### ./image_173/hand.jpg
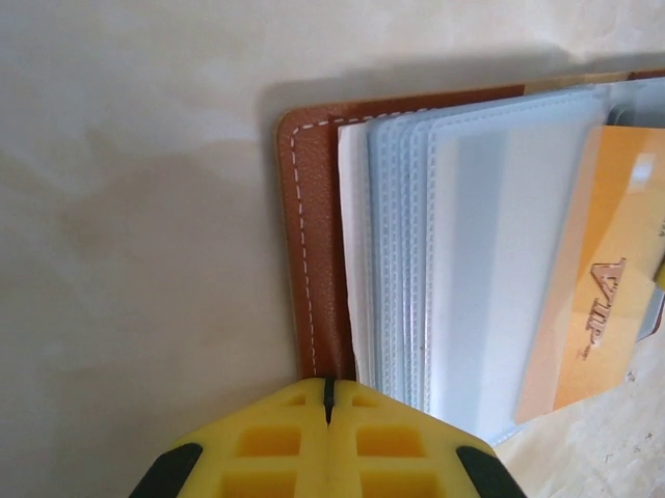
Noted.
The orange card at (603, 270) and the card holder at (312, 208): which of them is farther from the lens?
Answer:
orange card
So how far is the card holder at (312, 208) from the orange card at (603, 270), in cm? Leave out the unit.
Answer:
8.9
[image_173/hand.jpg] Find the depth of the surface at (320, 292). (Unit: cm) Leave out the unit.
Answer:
8.1
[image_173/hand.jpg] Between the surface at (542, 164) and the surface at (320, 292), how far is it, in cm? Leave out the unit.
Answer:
5.5
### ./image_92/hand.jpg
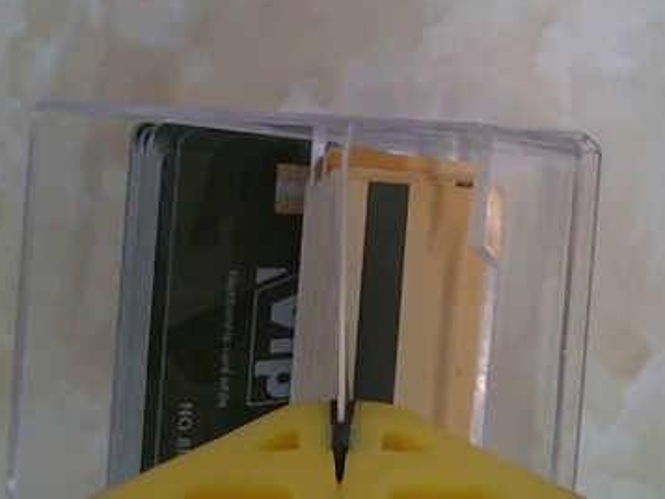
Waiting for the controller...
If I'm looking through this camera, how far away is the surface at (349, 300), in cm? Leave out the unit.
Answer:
14.5
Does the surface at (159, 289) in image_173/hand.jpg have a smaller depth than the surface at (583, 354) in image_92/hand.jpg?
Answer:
Yep.
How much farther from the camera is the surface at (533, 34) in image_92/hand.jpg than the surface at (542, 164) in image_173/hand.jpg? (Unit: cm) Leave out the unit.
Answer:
9.1
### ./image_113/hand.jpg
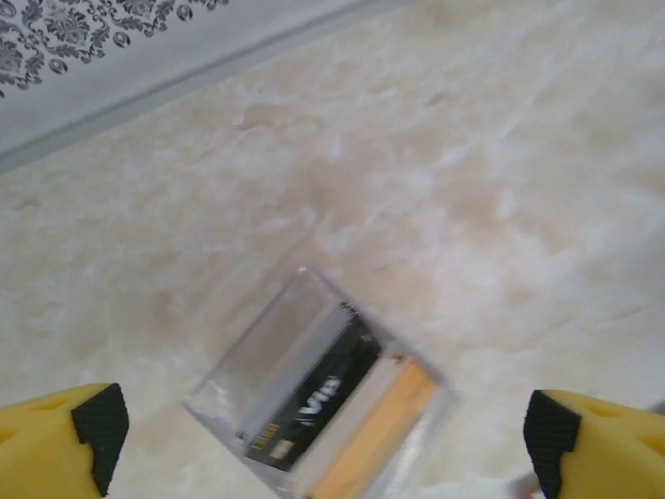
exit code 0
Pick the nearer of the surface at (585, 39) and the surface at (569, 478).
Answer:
surface at (569, 478)
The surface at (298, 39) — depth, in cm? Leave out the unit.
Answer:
39.3
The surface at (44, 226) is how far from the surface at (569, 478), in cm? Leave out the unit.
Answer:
40.2
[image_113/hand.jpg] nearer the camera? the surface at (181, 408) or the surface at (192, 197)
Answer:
surface at (181, 408)
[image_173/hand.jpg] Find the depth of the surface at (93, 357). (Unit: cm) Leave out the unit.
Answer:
6.8
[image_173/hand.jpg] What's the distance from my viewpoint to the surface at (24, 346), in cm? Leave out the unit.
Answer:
6.3
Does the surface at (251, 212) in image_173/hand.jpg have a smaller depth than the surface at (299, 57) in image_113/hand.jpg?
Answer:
Yep.
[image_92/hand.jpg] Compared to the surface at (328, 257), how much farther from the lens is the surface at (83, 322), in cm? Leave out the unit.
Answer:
10.0
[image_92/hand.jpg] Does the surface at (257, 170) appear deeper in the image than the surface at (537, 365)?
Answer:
Nope.
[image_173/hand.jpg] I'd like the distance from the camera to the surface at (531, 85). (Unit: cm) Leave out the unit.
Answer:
9.8
